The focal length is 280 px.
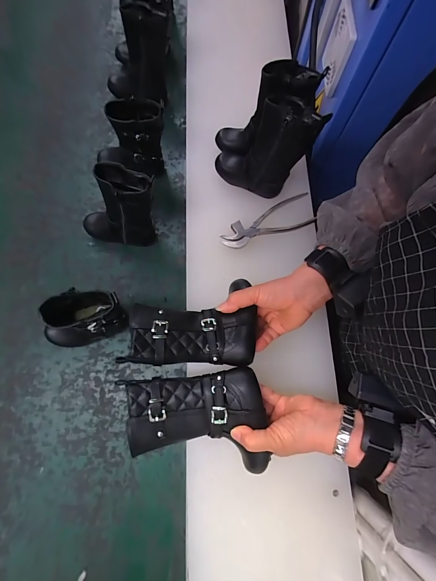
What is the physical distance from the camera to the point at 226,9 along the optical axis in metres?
0.855

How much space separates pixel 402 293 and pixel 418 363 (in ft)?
0.192

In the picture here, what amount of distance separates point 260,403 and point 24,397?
1.346 ft

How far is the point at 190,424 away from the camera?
0.345 meters

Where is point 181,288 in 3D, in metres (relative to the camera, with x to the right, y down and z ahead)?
(-0.071, -0.004, 0.550)

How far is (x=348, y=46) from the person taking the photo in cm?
42.9

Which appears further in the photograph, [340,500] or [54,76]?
[54,76]

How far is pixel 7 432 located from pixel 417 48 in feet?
2.776

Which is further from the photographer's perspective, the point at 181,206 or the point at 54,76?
the point at 54,76

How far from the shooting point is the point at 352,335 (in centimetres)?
43.1

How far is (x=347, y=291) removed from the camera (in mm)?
336

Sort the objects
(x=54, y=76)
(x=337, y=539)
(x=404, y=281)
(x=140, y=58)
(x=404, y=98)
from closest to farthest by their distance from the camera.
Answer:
(x=404, y=281), (x=337, y=539), (x=404, y=98), (x=140, y=58), (x=54, y=76)

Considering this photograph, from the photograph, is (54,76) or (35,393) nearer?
(35,393)

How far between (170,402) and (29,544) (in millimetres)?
343

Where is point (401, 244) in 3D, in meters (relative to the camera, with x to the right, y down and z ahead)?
(0.156, -0.039, 0.240)

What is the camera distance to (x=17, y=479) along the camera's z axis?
1.475 feet

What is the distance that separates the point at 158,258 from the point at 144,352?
10.81 inches

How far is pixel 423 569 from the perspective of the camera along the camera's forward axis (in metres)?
0.293

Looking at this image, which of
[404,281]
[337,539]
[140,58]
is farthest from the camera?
[140,58]

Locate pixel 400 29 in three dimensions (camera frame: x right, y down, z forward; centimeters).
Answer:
(23.7, -34.0, 36.9)

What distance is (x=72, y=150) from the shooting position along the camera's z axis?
0.643m

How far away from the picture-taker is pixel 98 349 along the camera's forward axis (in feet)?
1.662
